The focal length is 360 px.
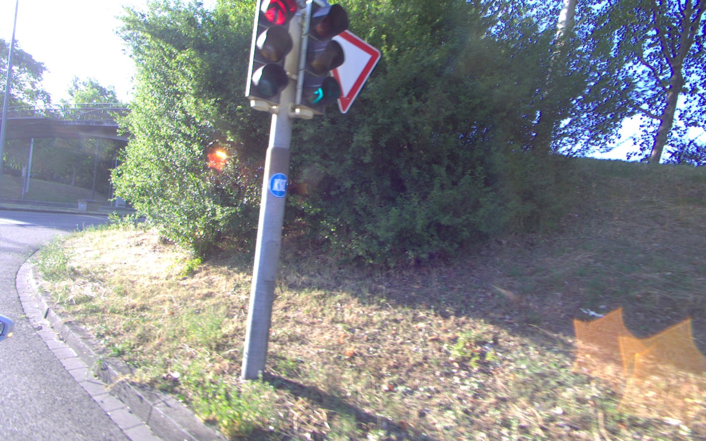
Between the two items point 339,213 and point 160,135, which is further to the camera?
point 160,135

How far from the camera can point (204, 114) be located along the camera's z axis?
519cm

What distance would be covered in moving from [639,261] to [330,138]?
4.83 meters

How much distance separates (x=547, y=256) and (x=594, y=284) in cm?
116

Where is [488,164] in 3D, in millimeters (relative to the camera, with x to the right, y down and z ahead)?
(2080, -994, 5654)

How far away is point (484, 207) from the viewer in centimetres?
531

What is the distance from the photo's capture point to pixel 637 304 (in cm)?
408

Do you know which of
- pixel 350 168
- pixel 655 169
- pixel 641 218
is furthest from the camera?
pixel 655 169

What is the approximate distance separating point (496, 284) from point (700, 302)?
207 centimetres

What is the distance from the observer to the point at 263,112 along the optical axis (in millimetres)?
2957

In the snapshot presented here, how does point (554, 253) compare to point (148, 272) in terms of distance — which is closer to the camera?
point (554, 253)

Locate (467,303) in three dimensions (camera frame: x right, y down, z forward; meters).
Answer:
(1.40, 0.87, 4.50)

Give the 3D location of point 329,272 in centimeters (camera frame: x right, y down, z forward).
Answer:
(-40, 63, 573)

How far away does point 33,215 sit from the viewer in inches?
825

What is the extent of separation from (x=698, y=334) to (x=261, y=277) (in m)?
5.40

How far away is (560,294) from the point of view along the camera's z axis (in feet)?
14.4

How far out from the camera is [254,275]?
5.94m

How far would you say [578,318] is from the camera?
13.0 feet

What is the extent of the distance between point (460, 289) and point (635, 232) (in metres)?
3.84

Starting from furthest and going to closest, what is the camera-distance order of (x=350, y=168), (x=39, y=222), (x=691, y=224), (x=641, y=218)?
(x=39, y=222), (x=641, y=218), (x=691, y=224), (x=350, y=168)

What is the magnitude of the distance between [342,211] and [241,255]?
2319 millimetres

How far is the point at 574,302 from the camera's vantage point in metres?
4.23

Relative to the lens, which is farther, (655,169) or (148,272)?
(655,169)
